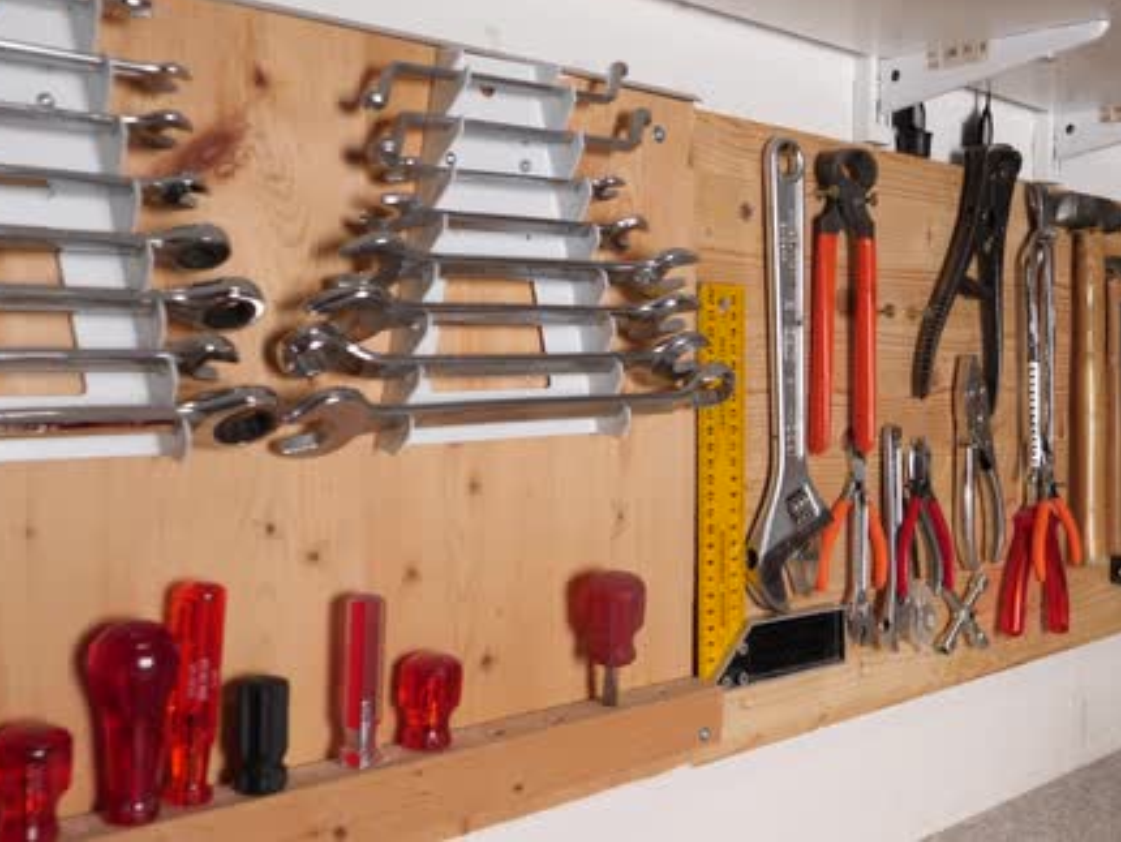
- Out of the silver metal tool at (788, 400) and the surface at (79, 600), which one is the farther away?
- The silver metal tool at (788, 400)
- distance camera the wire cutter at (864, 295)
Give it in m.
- 1.34m
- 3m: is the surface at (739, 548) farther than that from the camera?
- Nope
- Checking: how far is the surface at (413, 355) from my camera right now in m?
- 1.07m
